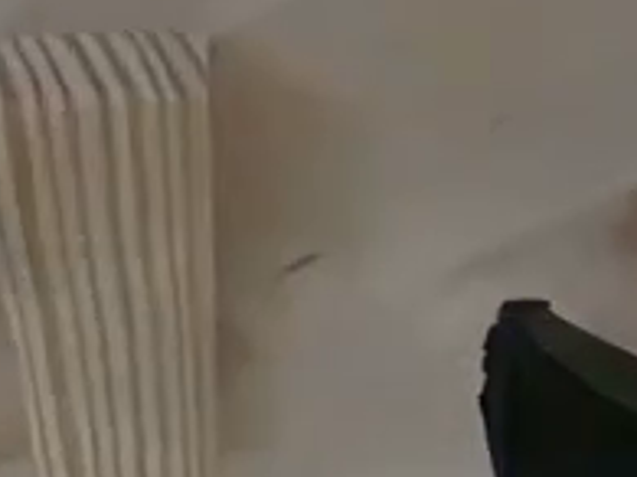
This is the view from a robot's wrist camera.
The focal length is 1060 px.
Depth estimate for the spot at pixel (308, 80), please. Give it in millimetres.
about 119 millimetres
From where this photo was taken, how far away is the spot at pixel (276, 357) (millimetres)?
about 149 millimetres
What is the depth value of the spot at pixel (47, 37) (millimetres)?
about 113 millimetres
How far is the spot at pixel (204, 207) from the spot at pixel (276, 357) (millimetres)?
about 41 millimetres
